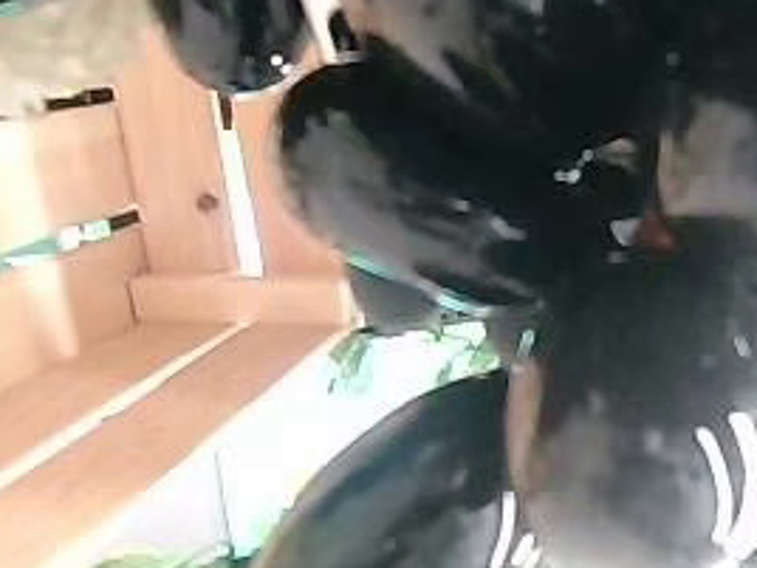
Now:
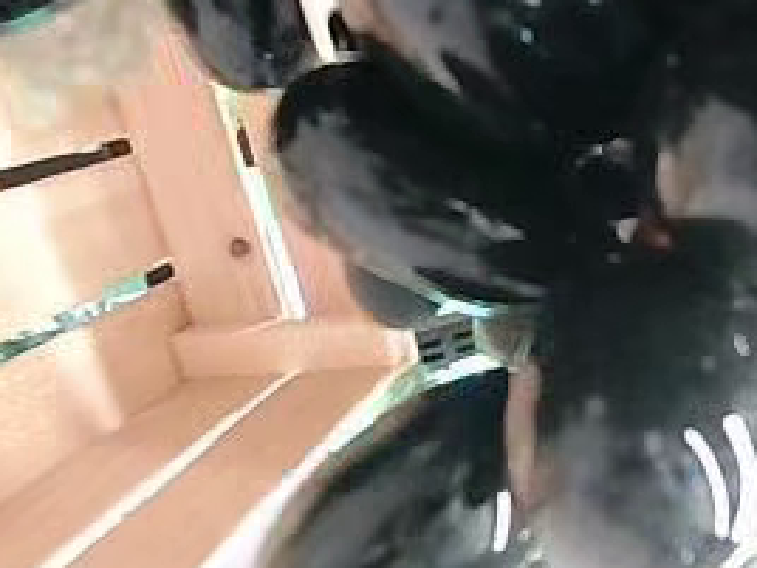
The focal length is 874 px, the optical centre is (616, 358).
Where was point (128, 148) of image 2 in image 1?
[111, 97]
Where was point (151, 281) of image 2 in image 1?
[115, 225]
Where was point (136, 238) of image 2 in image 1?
[110, 182]
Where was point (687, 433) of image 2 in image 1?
moved
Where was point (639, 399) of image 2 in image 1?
moved
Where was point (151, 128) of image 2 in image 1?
[137, 83]
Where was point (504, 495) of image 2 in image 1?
on the gripper
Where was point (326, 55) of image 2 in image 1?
on the gripper
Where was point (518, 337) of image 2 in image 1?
on the gripper
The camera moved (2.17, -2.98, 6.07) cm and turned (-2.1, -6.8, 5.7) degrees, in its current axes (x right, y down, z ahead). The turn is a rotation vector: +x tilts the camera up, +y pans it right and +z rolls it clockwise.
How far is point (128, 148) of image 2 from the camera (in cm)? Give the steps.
In image 1: (111, 97)
Lens distortion: small
Corrected for the turn = (111, 97) rotated by (2.1, 6.8, -5.7) degrees = (213, 123)
Parallax in x = 213 - 128 = 85 px
Pixels from centre = 213 - 616 = -403 px
Depth = (focal length · move right - pixels from centre · move ahead) / parallax = (874 · 2.17 - (-403) · 6.07) / 85 = (1896.58 - (-2446.21)) / 85 = 4342.79 / 85 = 51.1 cm
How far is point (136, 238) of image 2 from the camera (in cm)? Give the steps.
In image 1: (110, 182)
Lens distortion: small
Corrected for the turn = (110, 182) rotated by (2.1, 6.8, -5.7) degrees = (222, 204)
Parallax in x = 222 - 136 = 86 px
Pixels from centre = 222 - 616 = -394 px
Depth = (focal length · move right - pixels from centre · move ahead) / parallax = (874 · 2.17 - (-394) · 6.07) / 86 = (1896.58 - (-2391.58)) / 86 = 4288.16 / 86 = 49.9 cm
